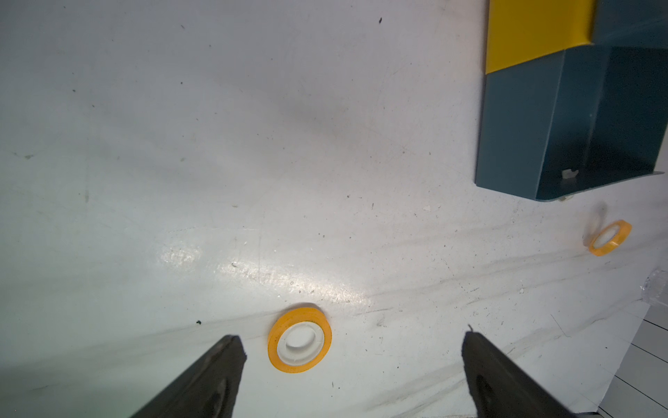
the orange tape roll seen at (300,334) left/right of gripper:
left
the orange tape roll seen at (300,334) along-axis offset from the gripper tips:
8 centimeters
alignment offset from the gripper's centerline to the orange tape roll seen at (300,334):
left: 4 centimeters, down: 10 centimeters
